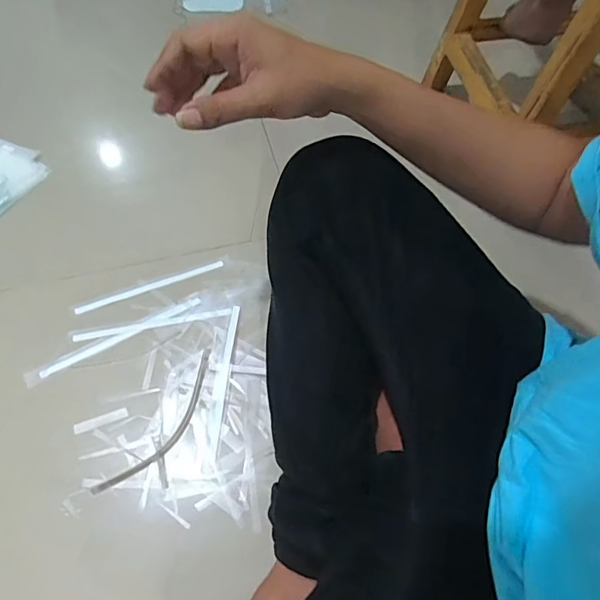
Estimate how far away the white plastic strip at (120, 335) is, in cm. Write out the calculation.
Edge pixels: (24, 381), (197, 298)
True span ≈ 27.3 cm
Span in pixels = sqrt((197 - 24)^2 + (381 - 298)^2) = 192 px
Focal length ≈ 460 px
Depth = focal length * true span / span in pixels = 460 * 27.3 / 192 = 65.4 cm
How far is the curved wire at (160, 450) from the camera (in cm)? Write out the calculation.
Edge pixels: (210, 351), (91, 493)
True span ≈ 24.2 cm
Span in pixels = sqrt((210 - 91)^2 + (493 - 351)^2) = 185 px
Depth = focal length * true span / span in pixels = 460 * 24.2 / 185 = 60.2 cm
